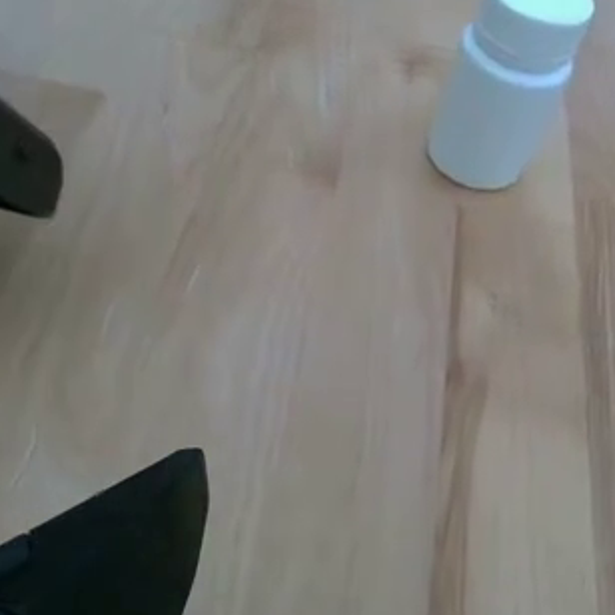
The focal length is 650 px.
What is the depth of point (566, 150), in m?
0.276
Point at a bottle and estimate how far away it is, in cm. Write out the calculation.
Pixel: (504, 94)
Opposite edges: (457, 63), (561, 98)
Size in the image = √((561 − 457)² + (98 − 63)²) = 110 px
Real size ≈ 3.8 cm
Depth = focal length × real size / size in the image = 650 × 3.8 / 110 = 22.5 cm
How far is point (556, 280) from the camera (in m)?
0.236
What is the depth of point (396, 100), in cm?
27.3
